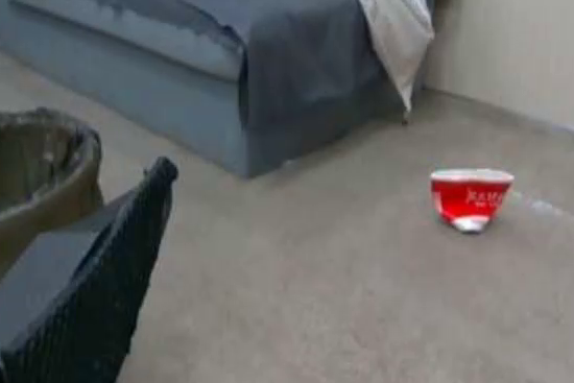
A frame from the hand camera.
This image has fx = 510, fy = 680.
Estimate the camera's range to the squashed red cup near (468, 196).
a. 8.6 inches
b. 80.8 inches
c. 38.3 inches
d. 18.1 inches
c
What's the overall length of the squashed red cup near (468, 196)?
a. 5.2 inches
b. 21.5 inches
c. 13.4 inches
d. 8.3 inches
a
